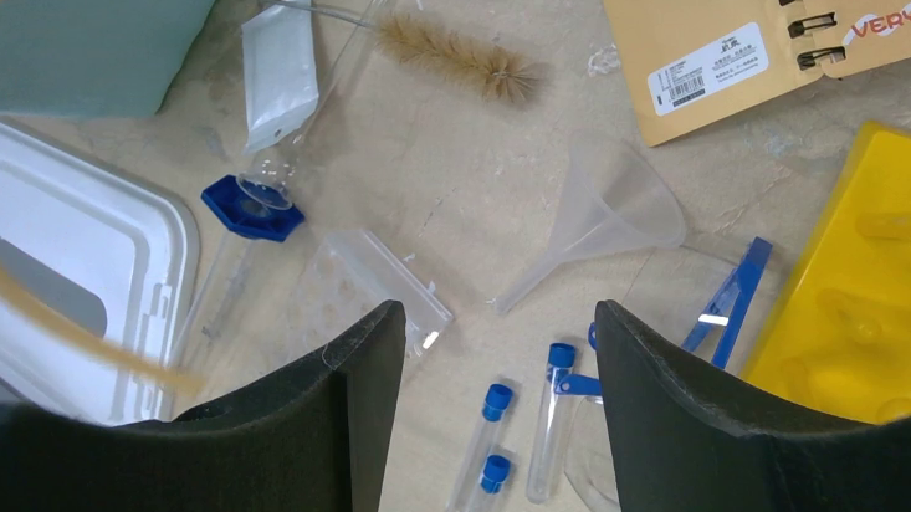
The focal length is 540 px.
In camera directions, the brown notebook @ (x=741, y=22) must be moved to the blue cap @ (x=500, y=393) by 10 centimetres left, 16 centimetres down and 7 centimetres forward.
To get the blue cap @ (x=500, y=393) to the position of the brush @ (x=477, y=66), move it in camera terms 1 centimetre left, 17 centimetres up and 0 centimetres forward.
